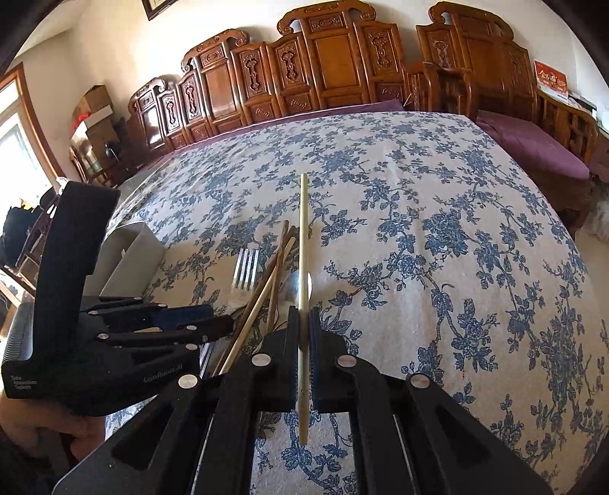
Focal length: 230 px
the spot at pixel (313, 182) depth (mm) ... 313
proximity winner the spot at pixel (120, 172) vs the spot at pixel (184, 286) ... spot at pixel (184, 286)
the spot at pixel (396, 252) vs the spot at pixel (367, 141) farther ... spot at pixel (367, 141)
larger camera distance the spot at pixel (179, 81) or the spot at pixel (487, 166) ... spot at pixel (179, 81)
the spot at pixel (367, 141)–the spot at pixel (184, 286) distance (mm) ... 375
